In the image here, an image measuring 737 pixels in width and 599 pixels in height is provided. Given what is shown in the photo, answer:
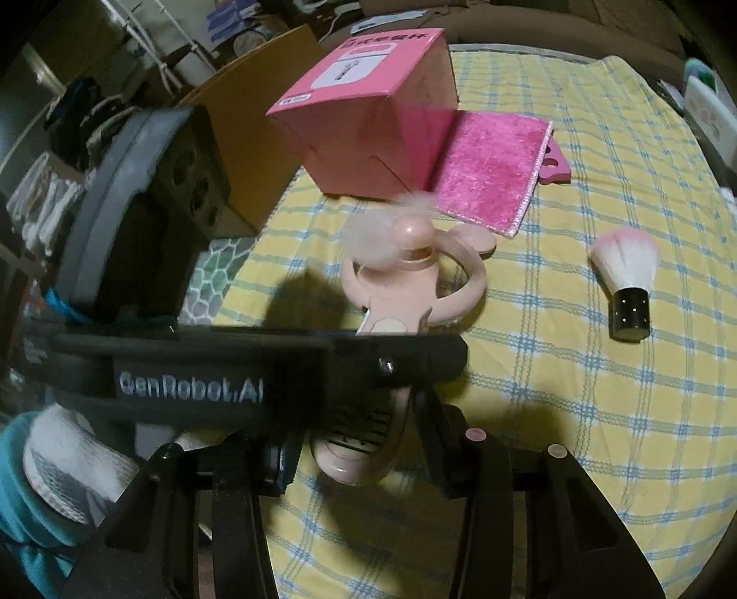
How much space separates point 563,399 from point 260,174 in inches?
12.46

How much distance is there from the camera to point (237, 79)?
0.187 metres

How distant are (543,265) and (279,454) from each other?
18.0cm

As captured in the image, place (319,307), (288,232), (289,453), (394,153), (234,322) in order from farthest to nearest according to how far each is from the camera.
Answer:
(288,232) → (234,322) → (319,307) → (394,153) → (289,453)

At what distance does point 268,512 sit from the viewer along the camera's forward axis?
148 mm

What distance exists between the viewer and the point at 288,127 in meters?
0.173

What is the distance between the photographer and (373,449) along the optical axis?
89mm

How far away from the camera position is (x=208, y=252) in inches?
11.96

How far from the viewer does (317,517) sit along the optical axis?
5.43 inches

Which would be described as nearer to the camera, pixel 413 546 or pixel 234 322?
pixel 413 546

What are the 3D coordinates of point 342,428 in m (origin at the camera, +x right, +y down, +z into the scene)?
(-0.007, 0.043, 0.093)

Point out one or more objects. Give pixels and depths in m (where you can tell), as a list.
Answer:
- cardboard box (248, 129): 0.224 m
- pink-tipped makeup brush (624, 285)
- fan (414, 276): 0.141 m
- pink cloth (488, 170): 0.198 m
- pink carton (368, 92): 0.128 m

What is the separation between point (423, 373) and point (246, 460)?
6.3 centimetres

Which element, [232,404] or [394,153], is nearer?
[232,404]

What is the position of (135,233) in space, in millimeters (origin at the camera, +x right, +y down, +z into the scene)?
(-73, -23, 68)

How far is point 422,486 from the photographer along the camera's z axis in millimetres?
130

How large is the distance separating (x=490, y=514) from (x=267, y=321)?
203 mm

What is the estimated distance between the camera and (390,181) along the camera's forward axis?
0.199 meters
